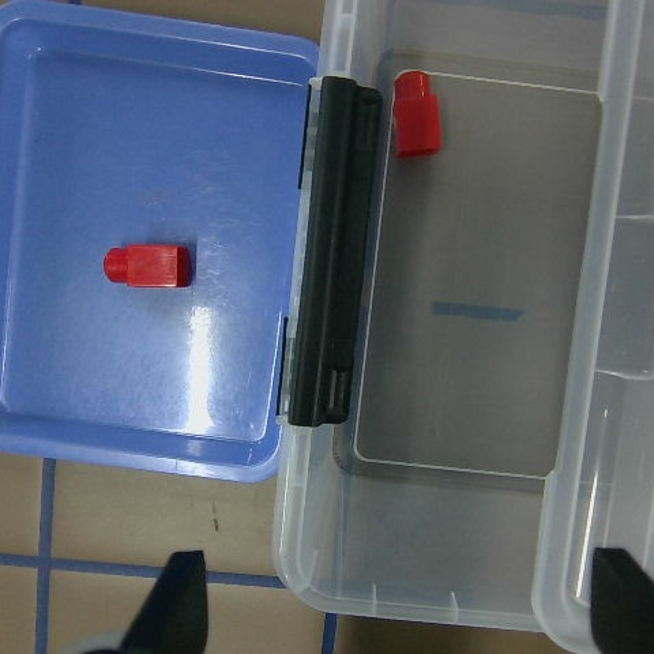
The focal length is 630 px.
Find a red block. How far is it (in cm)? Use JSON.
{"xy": [151, 266], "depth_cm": 46.3}
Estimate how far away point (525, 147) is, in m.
0.485
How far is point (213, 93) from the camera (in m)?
0.480
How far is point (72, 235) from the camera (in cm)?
48.9
